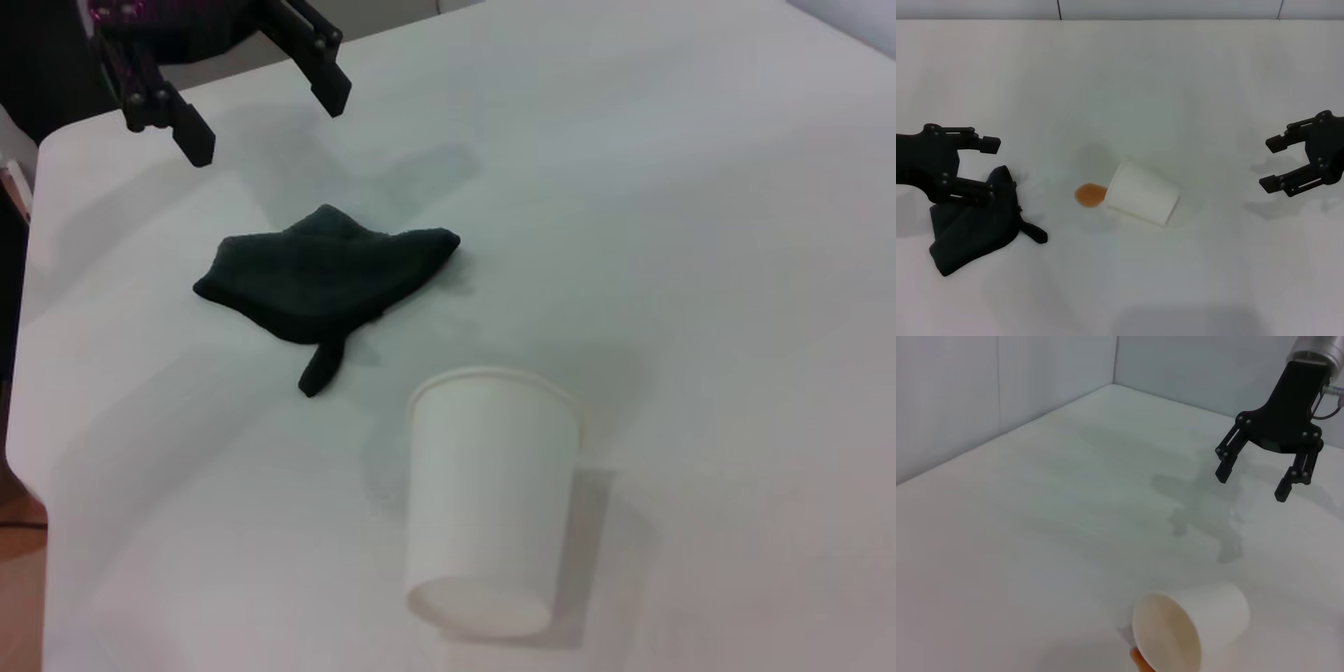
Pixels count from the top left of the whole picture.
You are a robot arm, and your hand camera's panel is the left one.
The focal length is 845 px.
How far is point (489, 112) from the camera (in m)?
0.611
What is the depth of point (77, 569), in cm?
38.4
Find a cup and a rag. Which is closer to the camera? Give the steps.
Cup: at (489, 504), depth ≈ 30.3 cm
Rag: at (324, 279), depth ≈ 49.3 cm
Comparison: 30.3 < 49.3
Closer: cup
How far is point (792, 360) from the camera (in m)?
0.404
